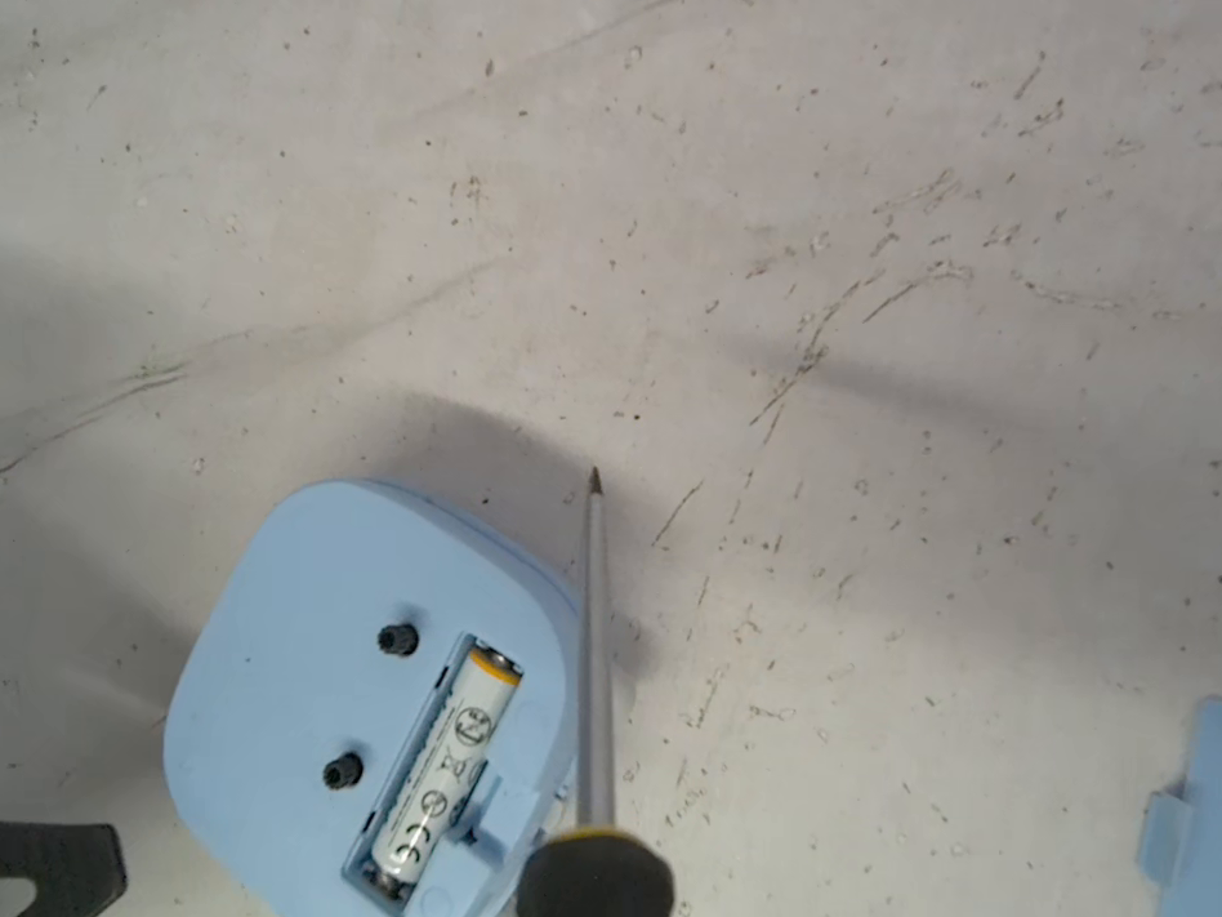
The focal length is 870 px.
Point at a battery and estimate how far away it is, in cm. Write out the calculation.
Location: (451, 759)
Edges: (384, 892), (501, 655)
Span in pixels = sqrt((501 - 384)**2 + (892 - 655)**2) = 264 px
Physical span ~ 5.7 cm
Distance = focal length * physical span / span in pixels = 870 * 5.7 / 264 = 18.8 cm
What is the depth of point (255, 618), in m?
0.20
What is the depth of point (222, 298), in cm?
26.3
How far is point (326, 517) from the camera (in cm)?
20.1
